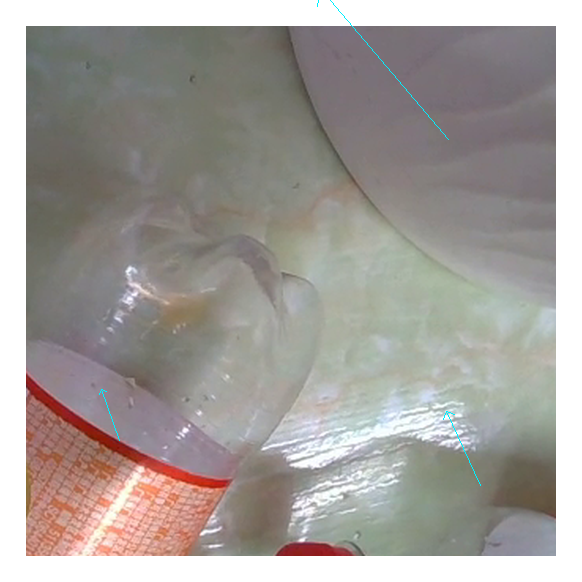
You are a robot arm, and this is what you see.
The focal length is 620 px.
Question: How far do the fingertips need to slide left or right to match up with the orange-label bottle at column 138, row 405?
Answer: left: 3.1 cm

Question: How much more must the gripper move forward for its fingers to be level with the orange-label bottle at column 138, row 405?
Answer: 2.2 cm

